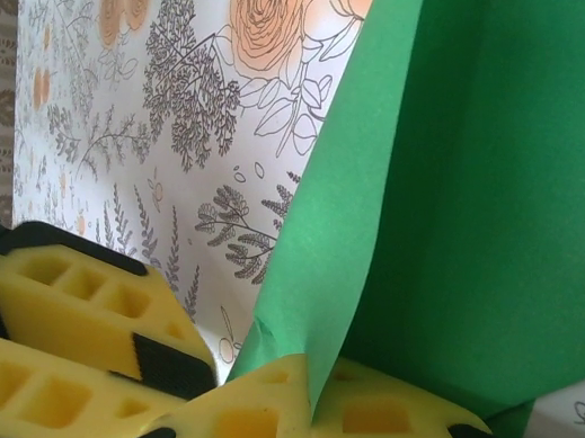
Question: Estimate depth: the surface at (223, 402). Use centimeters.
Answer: roughly 7.2 centimeters

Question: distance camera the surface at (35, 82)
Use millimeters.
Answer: roughly 403 millimeters

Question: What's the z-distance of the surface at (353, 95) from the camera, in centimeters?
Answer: roughly 7.3 centimeters

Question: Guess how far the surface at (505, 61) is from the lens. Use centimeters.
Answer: roughly 6.6 centimeters

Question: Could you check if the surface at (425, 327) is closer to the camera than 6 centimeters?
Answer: no

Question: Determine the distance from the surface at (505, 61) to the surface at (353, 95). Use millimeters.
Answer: roughly 24 millimeters

